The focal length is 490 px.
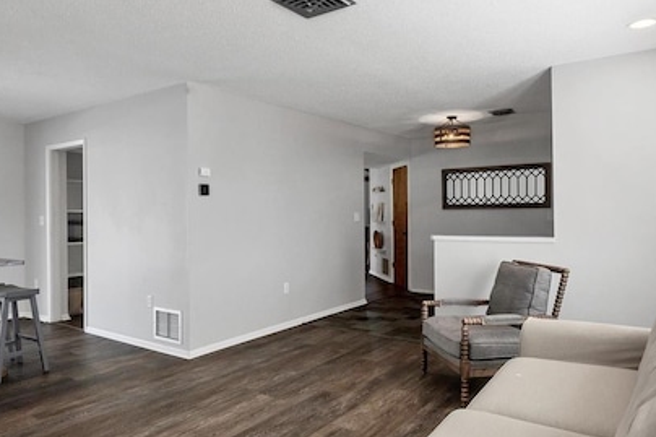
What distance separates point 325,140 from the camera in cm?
608

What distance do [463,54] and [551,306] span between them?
212 cm

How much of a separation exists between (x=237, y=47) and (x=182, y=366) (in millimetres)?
2605

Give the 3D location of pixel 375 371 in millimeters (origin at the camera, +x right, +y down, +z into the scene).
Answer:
(385, 1218, 3931)

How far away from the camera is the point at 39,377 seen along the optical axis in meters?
3.86

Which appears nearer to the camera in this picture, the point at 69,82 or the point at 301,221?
the point at 69,82

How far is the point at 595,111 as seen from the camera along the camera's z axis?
149 inches

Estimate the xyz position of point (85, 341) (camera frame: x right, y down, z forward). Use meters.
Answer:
(-2.43, 1.23, 4.93)

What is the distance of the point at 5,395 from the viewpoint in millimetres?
3471

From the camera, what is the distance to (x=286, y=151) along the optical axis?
5.47 m

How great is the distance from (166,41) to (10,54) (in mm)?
1256

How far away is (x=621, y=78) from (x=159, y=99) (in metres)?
3.91

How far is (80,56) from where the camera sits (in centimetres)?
362

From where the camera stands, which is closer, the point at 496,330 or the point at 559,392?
the point at 559,392

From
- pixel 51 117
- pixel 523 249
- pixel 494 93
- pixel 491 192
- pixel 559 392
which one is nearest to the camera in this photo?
pixel 559 392

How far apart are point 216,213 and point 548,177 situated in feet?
14.4

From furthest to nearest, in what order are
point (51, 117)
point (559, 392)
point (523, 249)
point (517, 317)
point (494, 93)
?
point (51, 117), point (494, 93), point (523, 249), point (517, 317), point (559, 392)

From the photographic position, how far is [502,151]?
22.5ft

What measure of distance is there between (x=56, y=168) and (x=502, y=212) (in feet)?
19.3

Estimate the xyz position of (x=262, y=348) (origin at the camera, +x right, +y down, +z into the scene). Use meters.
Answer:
(-0.62, 1.23, 4.66)

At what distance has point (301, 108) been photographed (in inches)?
215

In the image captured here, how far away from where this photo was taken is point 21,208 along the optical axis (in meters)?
6.26

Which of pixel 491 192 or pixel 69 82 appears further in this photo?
pixel 491 192
